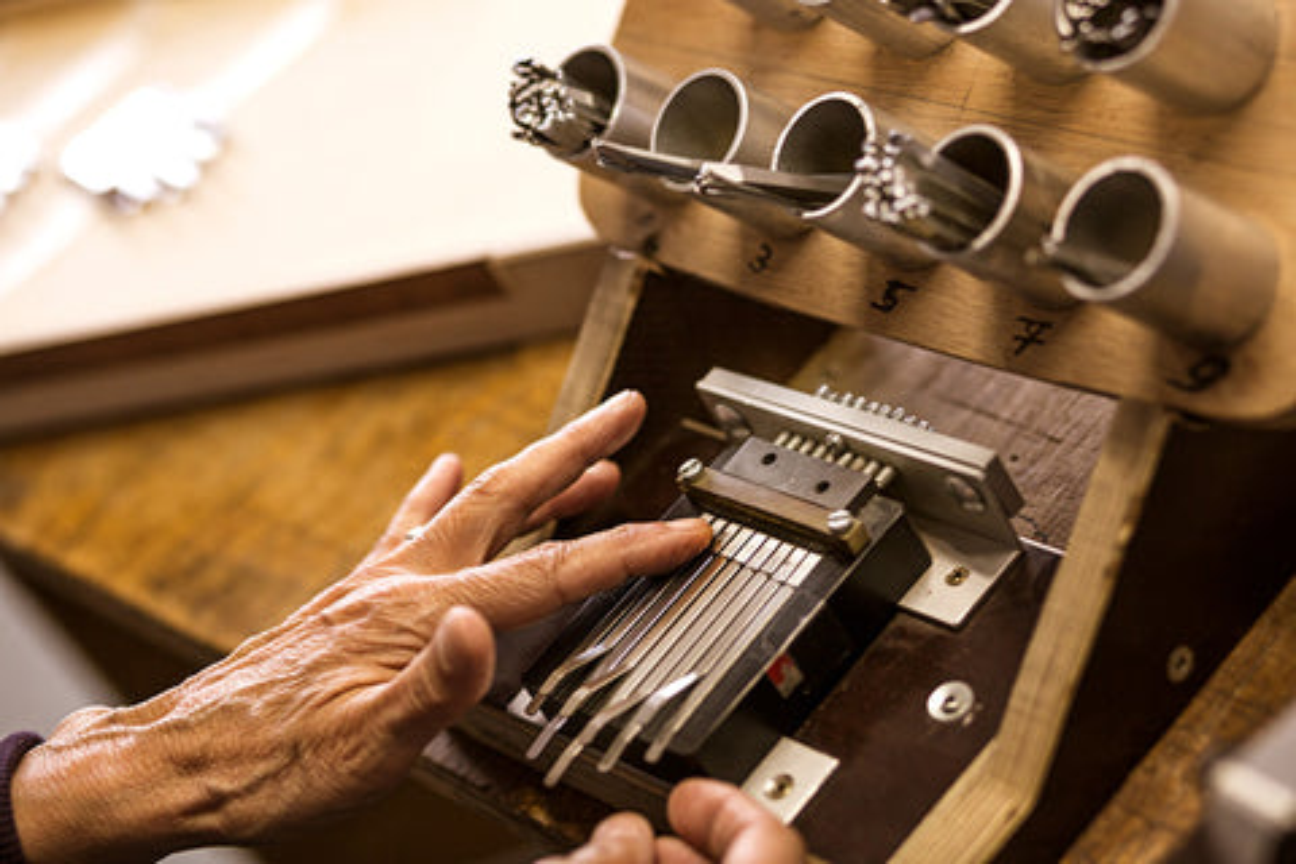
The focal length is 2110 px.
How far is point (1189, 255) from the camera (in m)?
0.573
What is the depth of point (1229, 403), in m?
0.605
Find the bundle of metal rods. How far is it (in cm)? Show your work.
Location: (727, 176)
Opposite edges: (595, 155), (841, 193)
Span in pixels = √((841 - 595)² + (193 - 155)²) = 249 px
True span ≈ 7.8 cm
Distance = focal length × true span / span in pixels = 2110 × 7.8 / 249 = 66.1 cm
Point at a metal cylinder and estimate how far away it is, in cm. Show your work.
Location: (1165, 255)
Opposite edges: (1065, 201), (1267, 309)
Span in pixels = √((1267 - 1065)² + (309 - 201)²) = 229 px
True span ≈ 6.4 cm
Distance = focal length × true span / span in pixels = 2110 × 6.4 / 229 = 59.0 cm
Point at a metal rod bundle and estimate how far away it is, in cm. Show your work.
Location: (924, 193)
Opposite edges: (859, 160), (986, 225)
Span in pixels = √((986 - 859)² + (225 - 160)²) = 143 px
True span ≈ 4.1 cm
Distance = focal length × true span / span in pixels = 2110 × 4.1 / 143 = 60.5 cm
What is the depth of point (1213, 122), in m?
0.620
